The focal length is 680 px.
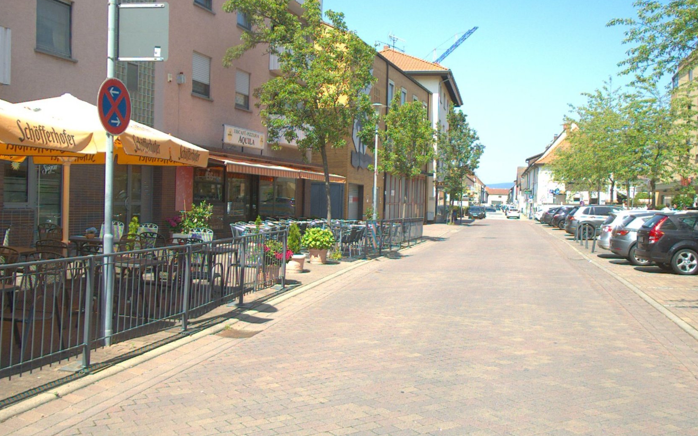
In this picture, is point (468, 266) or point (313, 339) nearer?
point (313, 339)

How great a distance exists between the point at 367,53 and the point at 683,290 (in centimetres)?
931

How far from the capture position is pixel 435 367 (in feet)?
22.1

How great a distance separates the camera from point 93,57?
17.6m

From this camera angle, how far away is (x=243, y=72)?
2551cm

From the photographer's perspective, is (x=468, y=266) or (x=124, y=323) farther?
(x=468, y=266)

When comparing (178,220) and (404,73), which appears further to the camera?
(404,73)

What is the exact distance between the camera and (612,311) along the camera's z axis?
35.4 ft

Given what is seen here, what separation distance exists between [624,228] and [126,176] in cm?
1425

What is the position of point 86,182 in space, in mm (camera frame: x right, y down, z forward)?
(-6696, -875, 17449)

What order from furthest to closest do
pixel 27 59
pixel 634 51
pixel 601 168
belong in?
1. pixel 601 168
2. pixel 634 51
3. pixel 27 59

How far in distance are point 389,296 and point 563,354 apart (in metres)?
4.46

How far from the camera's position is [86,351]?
7.02 metres

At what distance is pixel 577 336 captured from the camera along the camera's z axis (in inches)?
338

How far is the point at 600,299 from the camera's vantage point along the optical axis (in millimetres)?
12052

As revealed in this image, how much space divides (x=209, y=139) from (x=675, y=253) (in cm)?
1471

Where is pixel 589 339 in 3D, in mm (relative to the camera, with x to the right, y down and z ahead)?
(2968, 1429, 8411)

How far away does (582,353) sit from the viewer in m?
7.57

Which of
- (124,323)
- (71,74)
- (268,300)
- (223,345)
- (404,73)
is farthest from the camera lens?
(404,73)

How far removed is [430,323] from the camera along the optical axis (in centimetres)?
900

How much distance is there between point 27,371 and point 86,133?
2.41m

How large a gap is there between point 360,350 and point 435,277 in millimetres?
7301

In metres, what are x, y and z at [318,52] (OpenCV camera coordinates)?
(-0.77, -3.96, 17.04)
